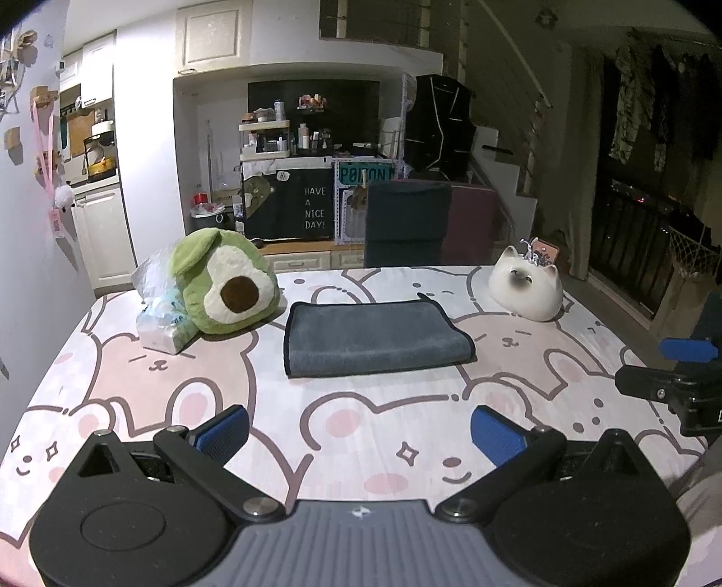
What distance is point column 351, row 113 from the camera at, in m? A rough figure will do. I'd say 2.1 metres.
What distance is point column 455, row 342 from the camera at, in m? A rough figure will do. I'd say 0.5 metres.
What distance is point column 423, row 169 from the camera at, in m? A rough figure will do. I'd say 2.0 metres.
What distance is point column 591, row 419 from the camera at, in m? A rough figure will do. I'd say 0.4 metres.
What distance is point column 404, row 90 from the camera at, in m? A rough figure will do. I'd say 1.7 metres.
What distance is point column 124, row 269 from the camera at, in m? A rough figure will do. I'd say 2.0 metres.
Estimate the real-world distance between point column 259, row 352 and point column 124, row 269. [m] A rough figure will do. ~2.2 metres
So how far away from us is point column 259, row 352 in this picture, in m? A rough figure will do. Roughly 0.5 metres.
